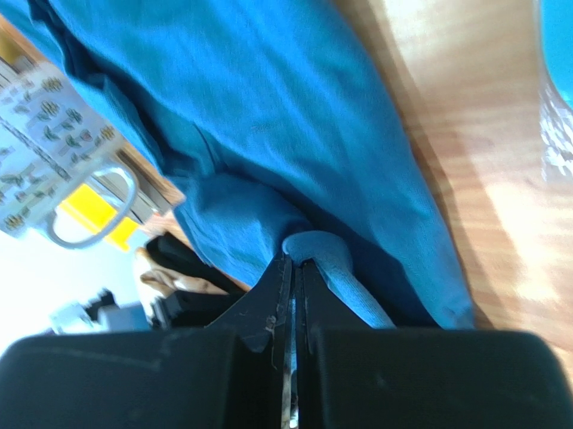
Question: Which lies at a shorter distance from the camera: the point at (x=99, y=217) or the patterned mug @ (x=11, y=161)?
Answer: The patterned mug @ (x=11, y=161)

Question: distance camera the point at (x=350, y=227)
Use mm.
Answer: 169 millimeters

Question: Who's closer to the camera, the point at (x=481, y=133) or the point at (x=553, y=78)?
Answer: The point at (x=553, y=78)

Question: Is the camera closer to the point at (x=550, y=251) than to the point at (x=105, y=275)? Return a boolean.
Answer: True

Question: Say how far the point at (x=521, y=40) is from the patterned mug @ (x=11, y=161). Use mm.
Answer: 303 millimeters

Question: Looking at this photo, what's the depth of the point at (x=521, y=40)? Use mm.
Answer: 89 millimeters

